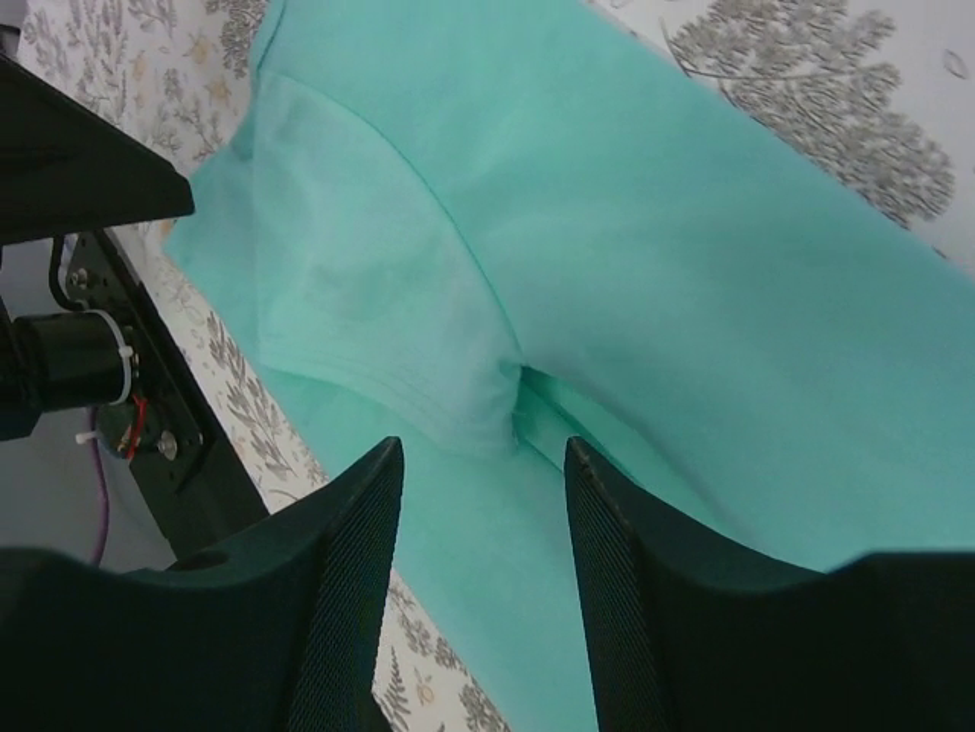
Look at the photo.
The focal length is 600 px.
the teal cloth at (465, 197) left-right offset from the fingertips (millimetres; count left as positive): 8
the teal cloth forward separation from the jaw tips along the tool axis (millimetres): 124
